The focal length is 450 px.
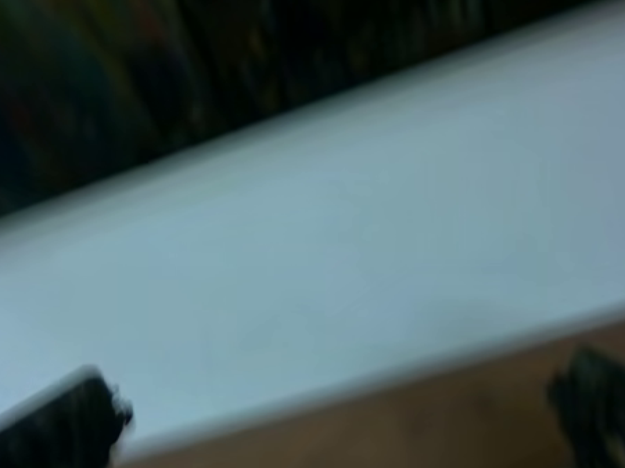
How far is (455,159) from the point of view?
0.499 m

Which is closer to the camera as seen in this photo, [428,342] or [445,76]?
[445,76]

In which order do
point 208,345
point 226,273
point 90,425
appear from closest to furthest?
point 90,425 < point 226,273 < point 208,345

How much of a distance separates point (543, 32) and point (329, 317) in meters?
0.411

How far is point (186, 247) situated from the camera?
538 mm

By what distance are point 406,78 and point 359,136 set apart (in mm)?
83

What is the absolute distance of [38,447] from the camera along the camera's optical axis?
0.072 m

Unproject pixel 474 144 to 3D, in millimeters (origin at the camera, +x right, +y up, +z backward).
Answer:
(179, 98, -491)

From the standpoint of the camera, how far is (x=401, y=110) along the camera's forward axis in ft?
1.549

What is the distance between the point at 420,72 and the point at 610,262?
0.350m

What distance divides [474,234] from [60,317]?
531mm

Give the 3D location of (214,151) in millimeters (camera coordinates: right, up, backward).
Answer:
(-110, 93, -510)

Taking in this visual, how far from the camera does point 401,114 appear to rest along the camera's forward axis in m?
0.474

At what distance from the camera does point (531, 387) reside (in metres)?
0.552

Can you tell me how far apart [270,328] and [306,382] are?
0.111m

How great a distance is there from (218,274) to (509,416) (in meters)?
0.390

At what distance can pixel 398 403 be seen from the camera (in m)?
0.599

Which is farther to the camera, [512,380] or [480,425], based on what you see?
[512,380]

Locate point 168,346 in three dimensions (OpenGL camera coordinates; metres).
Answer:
(-0.192, -0.151, -0.606)

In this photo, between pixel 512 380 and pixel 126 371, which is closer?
pixel 512 380

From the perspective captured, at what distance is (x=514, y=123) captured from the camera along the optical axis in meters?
0.482

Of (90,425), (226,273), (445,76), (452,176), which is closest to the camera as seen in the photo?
(90,425)

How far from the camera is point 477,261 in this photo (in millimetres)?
562
